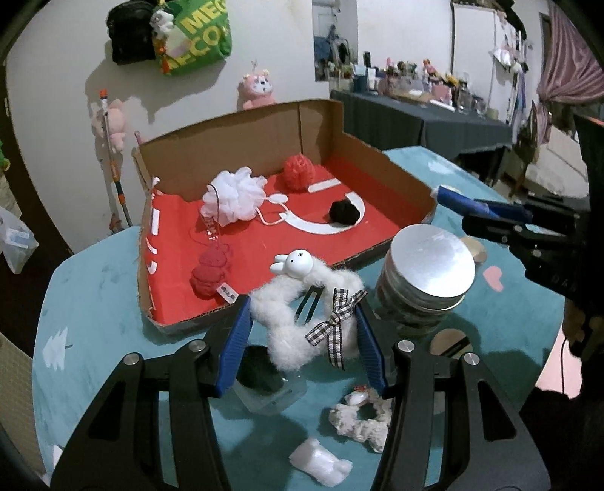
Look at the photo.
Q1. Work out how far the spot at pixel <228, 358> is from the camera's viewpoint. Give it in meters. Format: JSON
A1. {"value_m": 0.074}

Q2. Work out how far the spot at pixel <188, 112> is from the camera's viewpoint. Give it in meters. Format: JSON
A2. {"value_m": 0.912}

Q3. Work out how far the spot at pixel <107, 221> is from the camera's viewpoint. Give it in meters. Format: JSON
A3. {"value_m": 1.009}

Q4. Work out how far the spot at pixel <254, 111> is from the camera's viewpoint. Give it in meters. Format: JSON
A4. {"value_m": 0.340}

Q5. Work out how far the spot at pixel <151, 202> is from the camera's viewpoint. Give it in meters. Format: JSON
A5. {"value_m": 0.295}

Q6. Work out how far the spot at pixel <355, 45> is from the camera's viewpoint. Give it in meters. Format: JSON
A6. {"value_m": 0.975}

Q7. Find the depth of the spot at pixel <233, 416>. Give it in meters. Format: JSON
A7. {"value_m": 0.159}

